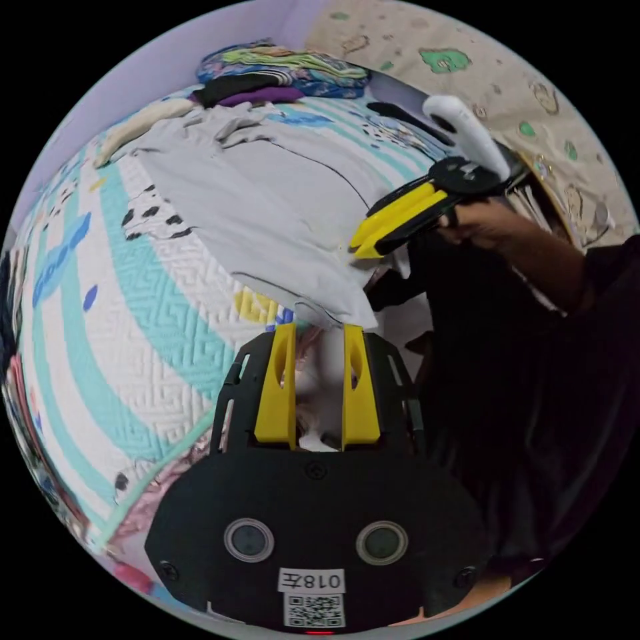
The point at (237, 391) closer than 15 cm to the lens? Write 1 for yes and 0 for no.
1
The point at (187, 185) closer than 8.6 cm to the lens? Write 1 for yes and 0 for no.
0
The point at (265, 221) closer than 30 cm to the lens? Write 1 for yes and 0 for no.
1
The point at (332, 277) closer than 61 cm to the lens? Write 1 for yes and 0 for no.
1
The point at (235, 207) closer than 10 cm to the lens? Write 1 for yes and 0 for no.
0
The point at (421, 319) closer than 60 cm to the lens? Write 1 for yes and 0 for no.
0
